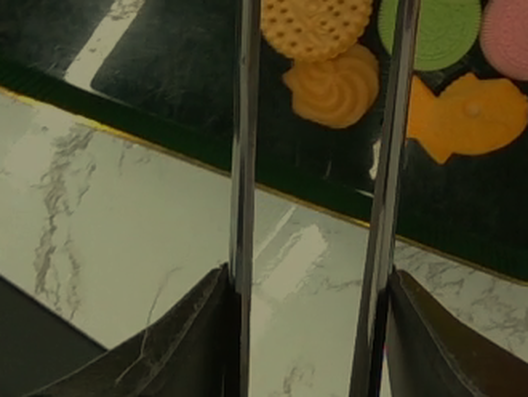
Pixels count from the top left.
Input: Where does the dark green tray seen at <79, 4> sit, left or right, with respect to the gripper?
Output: Left.
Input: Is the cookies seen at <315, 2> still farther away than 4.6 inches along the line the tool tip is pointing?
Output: Yes.
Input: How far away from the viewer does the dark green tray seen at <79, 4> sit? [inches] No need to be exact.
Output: 11 inches.
